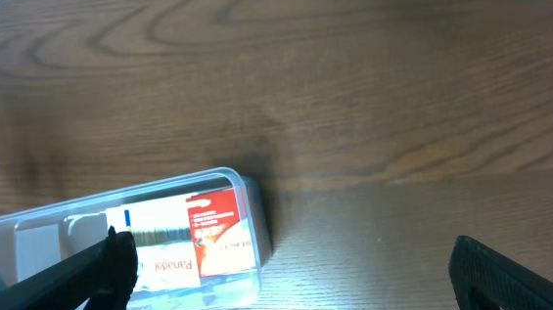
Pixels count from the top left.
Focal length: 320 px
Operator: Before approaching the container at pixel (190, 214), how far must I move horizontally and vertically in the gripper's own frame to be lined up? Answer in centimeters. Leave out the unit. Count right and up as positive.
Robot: (-11.3, -14.3)
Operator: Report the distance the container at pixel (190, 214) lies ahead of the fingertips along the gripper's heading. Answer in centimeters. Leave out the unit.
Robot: 21.0
